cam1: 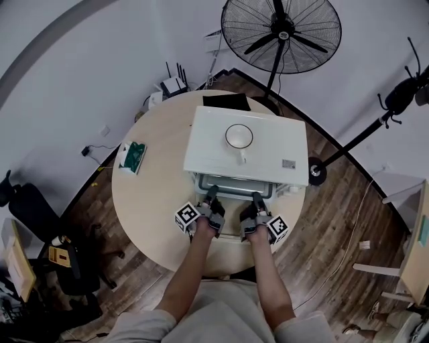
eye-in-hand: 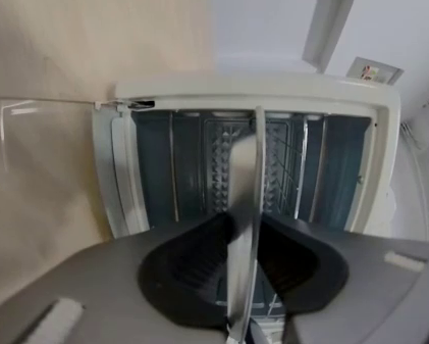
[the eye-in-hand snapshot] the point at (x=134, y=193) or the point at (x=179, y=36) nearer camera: The point at (x=134, y=193)
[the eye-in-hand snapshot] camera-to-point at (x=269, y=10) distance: 0.57 m
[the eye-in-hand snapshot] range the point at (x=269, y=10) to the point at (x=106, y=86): 1.07 m
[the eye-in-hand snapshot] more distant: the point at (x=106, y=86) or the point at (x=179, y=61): The point at (x=179, y=61)
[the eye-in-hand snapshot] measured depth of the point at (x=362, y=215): 0.11 m
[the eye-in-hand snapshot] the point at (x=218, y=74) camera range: 0.09 m
